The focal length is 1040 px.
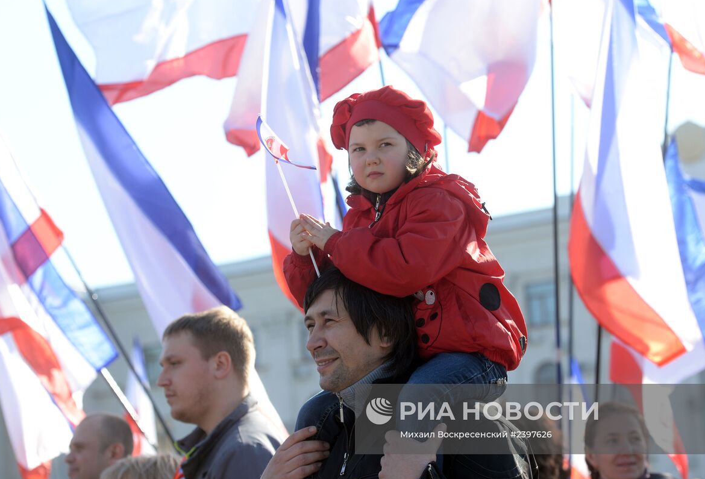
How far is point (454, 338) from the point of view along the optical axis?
105 inches

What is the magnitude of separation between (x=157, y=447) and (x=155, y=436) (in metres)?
5.98

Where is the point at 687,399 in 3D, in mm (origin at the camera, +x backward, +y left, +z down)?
(-31095, -10015, 4777)

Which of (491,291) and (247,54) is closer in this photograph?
(491,291)

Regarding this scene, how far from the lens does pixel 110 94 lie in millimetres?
7363

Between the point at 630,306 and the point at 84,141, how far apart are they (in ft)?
12.6

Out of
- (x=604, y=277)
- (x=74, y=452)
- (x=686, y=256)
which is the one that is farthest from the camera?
(x=686, y=256)

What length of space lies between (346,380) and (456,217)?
1.71 feet

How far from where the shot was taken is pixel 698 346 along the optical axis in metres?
7.44

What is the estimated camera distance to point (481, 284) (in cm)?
274

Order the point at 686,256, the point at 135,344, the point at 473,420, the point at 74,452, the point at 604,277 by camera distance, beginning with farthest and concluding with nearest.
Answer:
the point at 135,344 > the point at 686,256 > the point at 604,277 > the point at 74,452 > the point at 473,420

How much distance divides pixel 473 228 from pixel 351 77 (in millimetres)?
4682

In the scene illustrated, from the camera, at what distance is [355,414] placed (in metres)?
2.75

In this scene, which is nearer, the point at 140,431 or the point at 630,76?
the point at 630,76

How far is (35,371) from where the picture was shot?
7.65 metres

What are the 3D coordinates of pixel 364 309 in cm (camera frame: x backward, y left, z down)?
(-276, -3, 19)

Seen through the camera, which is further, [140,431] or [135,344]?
[135,344]

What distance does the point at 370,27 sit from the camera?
7530 mm

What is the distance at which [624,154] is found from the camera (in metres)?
6.71

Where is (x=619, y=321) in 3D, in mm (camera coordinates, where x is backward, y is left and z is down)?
(-6555, -1683, 517)

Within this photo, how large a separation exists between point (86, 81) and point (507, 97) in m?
2.94

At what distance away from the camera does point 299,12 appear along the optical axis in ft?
24.8

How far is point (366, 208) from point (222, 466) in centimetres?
132
